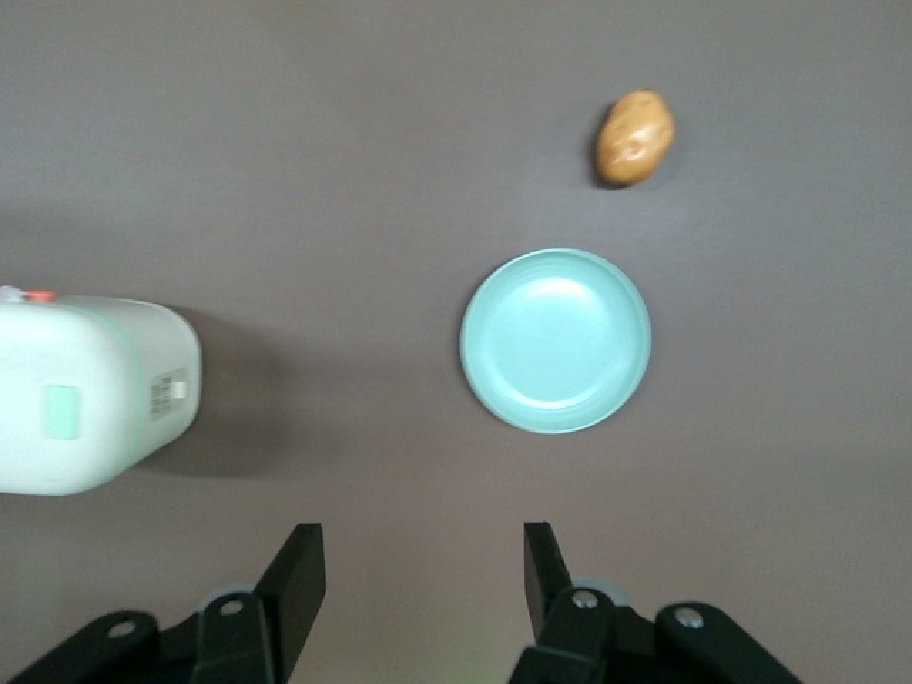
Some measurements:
To grab the green button, do I steer left or right?
Left.

If the hand keeps moving straight where it points, how far until the fingertips are level with the green button?
279 millimetres.

